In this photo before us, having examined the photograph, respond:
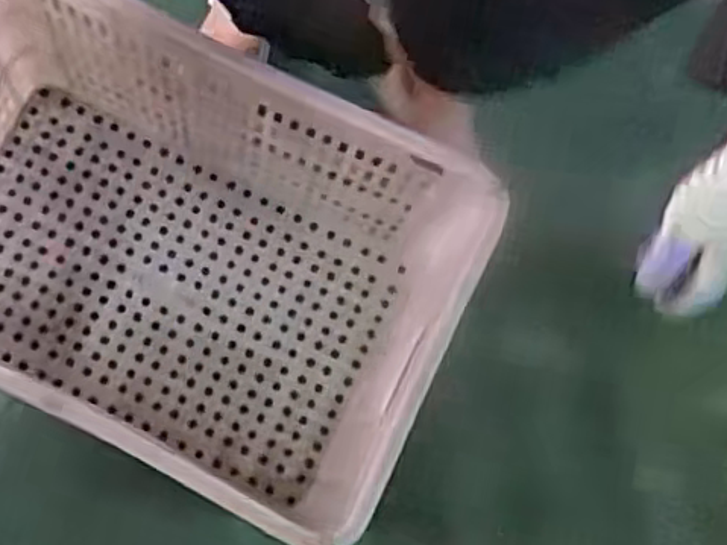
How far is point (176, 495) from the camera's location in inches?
43.64

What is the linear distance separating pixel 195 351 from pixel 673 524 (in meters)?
0.623

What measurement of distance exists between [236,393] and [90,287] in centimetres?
20.8

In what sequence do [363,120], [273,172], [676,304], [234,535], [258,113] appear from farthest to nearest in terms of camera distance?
[234,535]
[273,172]
[258,113]
[363,120]
[676,304]

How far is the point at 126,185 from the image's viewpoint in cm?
104.7

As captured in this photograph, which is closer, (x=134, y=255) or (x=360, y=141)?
(x=360, y=141)

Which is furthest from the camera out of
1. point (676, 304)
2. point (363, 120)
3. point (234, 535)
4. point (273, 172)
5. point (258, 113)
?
point (234, 535)

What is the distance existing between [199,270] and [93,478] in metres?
0.296

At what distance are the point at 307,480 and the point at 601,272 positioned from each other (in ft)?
1.572

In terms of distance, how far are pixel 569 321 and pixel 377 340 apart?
0.277m

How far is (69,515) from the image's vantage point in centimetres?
105.1

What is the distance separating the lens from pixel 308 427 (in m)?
1.011

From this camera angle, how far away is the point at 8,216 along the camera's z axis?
3.333 feet

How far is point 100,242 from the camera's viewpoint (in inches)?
40.03

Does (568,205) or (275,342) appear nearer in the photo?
(275,342)

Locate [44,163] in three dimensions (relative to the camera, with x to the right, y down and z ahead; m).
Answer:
(-0.377, -0.130, 1.039)

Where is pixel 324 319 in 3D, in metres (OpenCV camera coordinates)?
(-0.047, 0.055, 1.050)

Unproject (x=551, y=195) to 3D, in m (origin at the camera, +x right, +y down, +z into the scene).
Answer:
(0.239, -0.098, 1.184)

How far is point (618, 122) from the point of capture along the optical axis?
3.926 feet

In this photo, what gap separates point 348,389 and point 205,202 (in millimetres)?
277

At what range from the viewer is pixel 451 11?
0.817m

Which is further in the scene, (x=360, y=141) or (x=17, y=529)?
(x=17, y=529)

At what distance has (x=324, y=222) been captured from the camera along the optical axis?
1.064m
